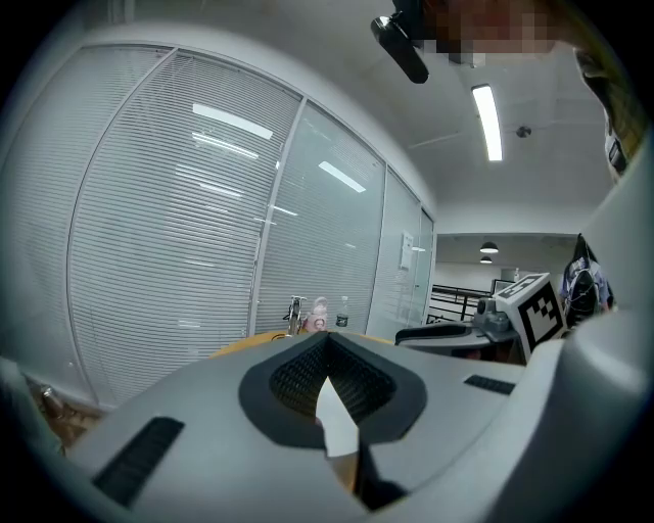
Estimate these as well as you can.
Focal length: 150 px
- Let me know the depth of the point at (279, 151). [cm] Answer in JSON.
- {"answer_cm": 80.5}
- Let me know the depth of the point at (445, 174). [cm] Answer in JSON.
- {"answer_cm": 266.4}
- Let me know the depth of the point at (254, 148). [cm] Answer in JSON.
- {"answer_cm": 71.4}
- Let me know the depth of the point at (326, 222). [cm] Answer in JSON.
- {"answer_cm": 105.1}
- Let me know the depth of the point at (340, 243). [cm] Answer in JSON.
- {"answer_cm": 114.1}
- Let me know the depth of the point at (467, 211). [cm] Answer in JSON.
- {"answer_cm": 237.0}
